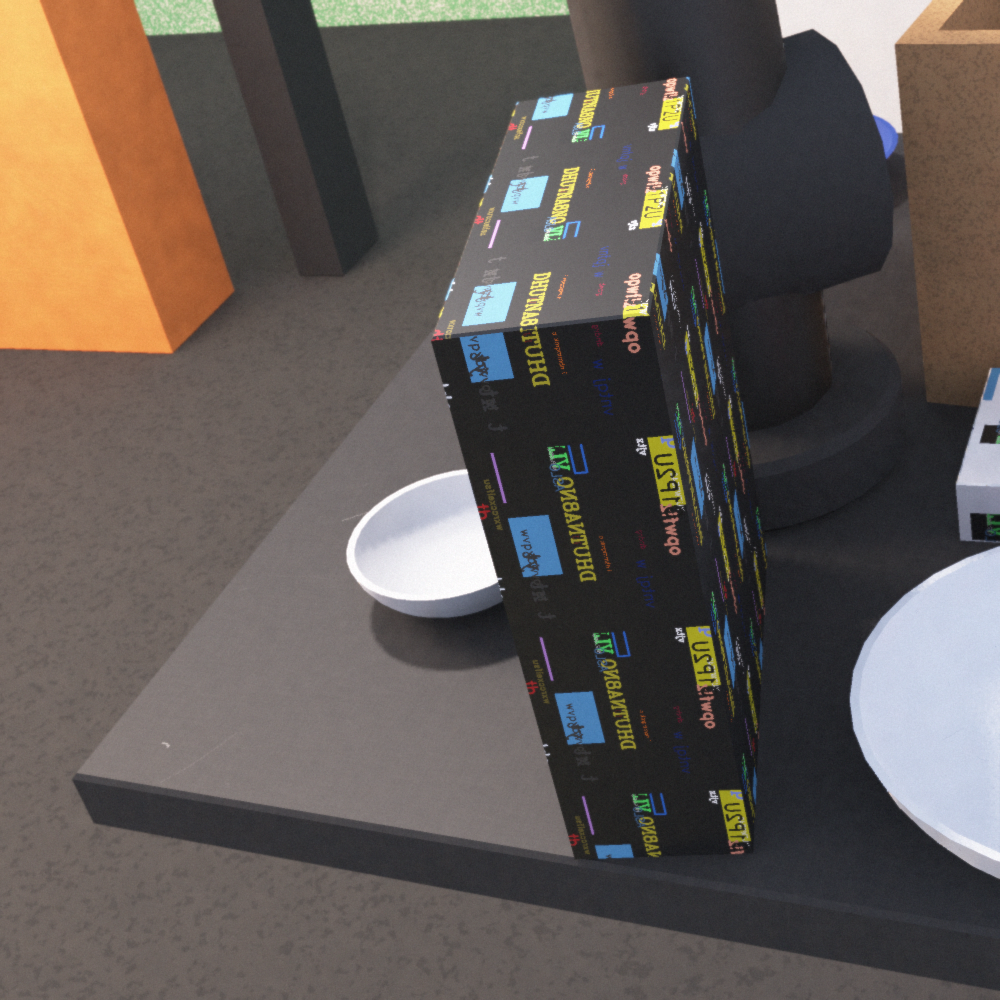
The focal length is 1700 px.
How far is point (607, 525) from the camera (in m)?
0.500
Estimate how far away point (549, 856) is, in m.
0.593
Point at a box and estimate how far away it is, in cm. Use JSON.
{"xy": [615, 467], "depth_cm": 48.7}
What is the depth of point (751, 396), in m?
0.708
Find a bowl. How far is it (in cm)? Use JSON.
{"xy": [426, 550], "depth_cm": 75.1}
